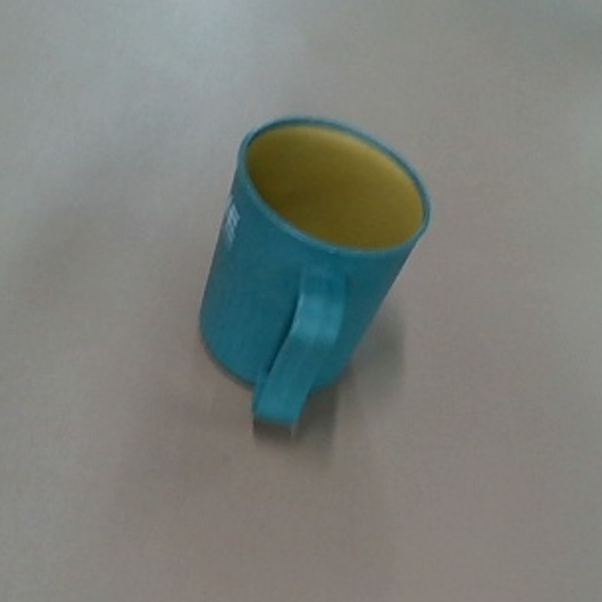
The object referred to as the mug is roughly 12cm long.
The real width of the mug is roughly 7cm.
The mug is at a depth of 29cm.
